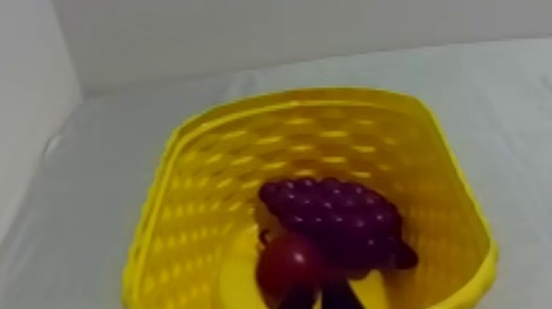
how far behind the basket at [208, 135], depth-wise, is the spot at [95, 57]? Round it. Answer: 36 cm
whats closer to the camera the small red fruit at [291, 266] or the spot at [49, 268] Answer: the small red fruit at [291, 266]
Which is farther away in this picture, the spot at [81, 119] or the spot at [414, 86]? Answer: the spot at [81, 119]
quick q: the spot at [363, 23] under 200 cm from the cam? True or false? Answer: true
